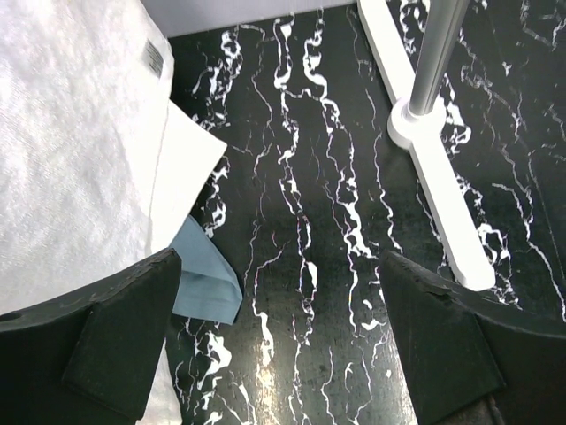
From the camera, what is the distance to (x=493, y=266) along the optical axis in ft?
1.131

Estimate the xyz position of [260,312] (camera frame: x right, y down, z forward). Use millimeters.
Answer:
(-25, 103, 366)

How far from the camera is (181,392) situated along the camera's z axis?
1.171 feet

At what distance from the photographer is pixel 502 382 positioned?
0.067m

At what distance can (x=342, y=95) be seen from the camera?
414 mm

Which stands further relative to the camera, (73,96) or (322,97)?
(322,97)

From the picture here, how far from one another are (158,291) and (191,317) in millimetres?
268

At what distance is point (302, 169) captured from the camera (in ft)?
1.305

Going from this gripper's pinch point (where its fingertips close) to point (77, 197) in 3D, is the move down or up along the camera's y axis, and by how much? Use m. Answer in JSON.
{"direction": "up", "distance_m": 0.033}

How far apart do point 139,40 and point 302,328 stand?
33.4 centimetres

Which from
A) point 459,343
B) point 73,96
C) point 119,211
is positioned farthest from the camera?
point 119,211

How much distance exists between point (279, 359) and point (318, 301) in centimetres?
7.2

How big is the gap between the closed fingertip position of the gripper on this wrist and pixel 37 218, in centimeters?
17.5

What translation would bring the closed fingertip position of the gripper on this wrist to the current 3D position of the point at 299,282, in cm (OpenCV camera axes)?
(1.8, 5.2, 21.8)

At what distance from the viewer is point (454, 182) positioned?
35.1 centimetres

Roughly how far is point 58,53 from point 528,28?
487 millimetres

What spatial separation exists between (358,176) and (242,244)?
15.0 centimetres

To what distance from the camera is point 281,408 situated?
13.40 inches

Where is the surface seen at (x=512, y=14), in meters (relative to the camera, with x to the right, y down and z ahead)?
(0.273, -0.241, 0.409)

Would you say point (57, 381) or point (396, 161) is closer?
point (57, 381)

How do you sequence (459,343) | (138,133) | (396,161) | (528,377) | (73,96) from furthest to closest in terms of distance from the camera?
(396,161), (138,133), (73,96), (459,343), (528,377)

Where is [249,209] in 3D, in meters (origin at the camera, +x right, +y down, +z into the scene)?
(-0.039, -0.007, 0.395)

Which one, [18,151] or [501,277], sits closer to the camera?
[18,151]

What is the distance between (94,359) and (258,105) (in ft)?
1.259

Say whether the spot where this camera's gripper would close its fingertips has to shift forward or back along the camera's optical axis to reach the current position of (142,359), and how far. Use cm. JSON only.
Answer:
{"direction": "back", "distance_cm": 3.8}

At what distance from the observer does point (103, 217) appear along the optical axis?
0.286 m

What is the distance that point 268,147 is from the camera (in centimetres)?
41.1
